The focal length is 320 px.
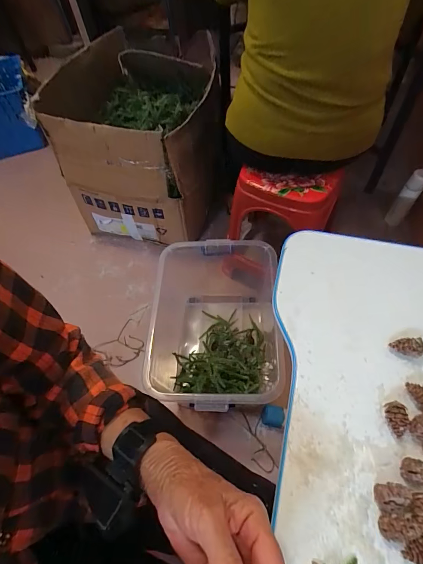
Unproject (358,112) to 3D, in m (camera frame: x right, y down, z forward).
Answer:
(0.329, -0.378, 0.720)

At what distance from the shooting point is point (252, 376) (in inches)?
35.68

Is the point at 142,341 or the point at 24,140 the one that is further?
the point at 24,140

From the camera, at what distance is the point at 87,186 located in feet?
3.658

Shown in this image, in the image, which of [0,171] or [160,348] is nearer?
[160,348]

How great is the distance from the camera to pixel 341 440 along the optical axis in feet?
1.143

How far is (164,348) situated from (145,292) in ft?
0.705

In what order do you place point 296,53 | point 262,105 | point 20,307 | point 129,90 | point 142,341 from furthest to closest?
point 129,90, point 142,341, point 262,105, point 296,53, point 20,307

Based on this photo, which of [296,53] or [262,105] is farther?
[262,105]

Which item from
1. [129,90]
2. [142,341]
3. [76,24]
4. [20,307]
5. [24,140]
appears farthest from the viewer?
[76,24]

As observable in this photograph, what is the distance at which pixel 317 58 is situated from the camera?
2.129 feet

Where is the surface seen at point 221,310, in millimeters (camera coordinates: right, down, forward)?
(33, 97, 1114)

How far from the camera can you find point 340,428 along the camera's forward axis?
1.165ft

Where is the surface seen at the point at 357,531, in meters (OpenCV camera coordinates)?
(0.140, 0.238, 0.307)

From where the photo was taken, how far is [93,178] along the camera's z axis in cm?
108.0

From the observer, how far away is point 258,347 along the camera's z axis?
1.006 metres

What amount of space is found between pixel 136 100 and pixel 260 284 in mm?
903

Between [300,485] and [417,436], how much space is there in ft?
0.435

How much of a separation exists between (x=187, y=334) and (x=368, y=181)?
3.253 ft

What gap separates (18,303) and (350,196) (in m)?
1.435

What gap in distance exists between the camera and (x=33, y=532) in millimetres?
315

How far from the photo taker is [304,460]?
0.341m

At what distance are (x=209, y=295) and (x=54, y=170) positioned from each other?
1201mm
